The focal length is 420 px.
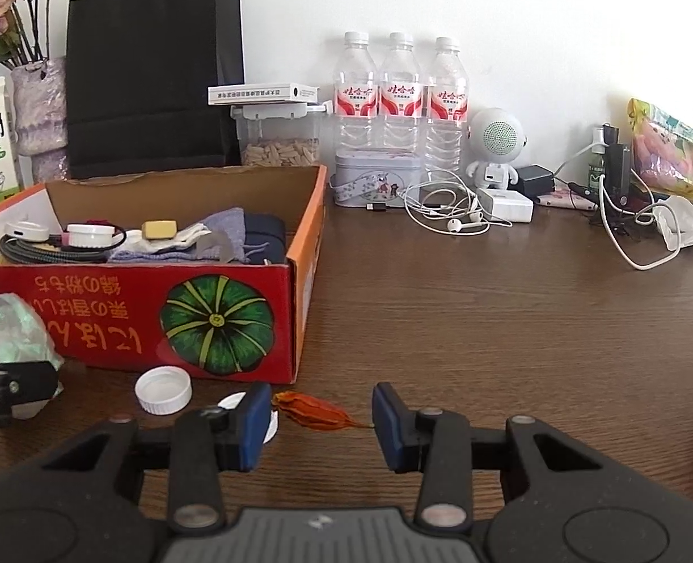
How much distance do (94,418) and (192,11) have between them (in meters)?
0.480

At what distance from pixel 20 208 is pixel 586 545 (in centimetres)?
49.8

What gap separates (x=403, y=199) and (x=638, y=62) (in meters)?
0.505

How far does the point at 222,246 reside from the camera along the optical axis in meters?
0.268

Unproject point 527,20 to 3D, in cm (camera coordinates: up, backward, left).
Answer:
(39.6, -51.0, -28.0)

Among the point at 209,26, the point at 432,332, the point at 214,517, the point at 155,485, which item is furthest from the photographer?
the point at 209,26

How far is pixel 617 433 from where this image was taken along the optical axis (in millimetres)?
183

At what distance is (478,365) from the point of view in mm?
241

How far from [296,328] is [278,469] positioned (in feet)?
0.227

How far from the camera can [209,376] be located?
0.217m

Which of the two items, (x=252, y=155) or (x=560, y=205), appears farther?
(x=560, y=205)

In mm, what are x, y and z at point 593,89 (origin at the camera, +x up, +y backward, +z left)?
(311, -546, -402)

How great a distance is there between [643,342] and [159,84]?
596mm

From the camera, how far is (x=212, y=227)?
0.339 m

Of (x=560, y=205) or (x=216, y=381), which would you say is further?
(x=560, y=205)

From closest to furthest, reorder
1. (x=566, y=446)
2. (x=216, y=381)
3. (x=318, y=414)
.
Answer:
(x=566, y=446) → (x=318, y=414) → (x=216, y=381)

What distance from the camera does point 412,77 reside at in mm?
528

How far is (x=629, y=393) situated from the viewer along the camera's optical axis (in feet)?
0.692

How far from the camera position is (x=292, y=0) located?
51.5cm

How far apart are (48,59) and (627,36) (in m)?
0.914

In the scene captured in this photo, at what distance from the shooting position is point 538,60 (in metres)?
0.536

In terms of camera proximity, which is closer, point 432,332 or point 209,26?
point 432,332

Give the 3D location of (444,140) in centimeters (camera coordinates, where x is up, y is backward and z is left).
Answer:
(19.7, -55.8, -13.8)
